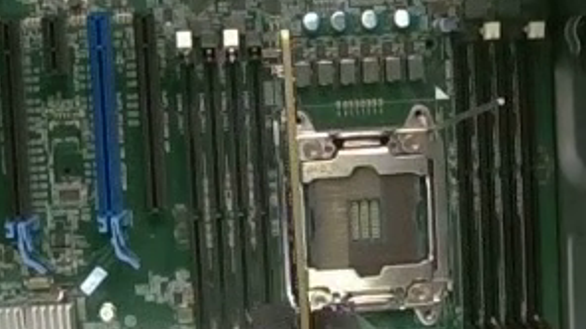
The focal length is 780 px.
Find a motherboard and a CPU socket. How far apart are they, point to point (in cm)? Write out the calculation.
Motherboard: pixel (99, 64), depth: about 34.9 cm
CPU socket: pixel (373, 183), depth: about 35.8 cm
Offset in the image plane: about 13.5 cm
Depth offset = 35.8 - 34.9 = 0.9 cm
Distance = sqrt(offset in the image plane^2 + depth offset^2) = sqrt(13.5^2 + 0.9^2) = 13.5 cm
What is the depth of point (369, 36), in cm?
35.9
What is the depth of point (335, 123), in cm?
36.0
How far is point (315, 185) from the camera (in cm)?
35.8
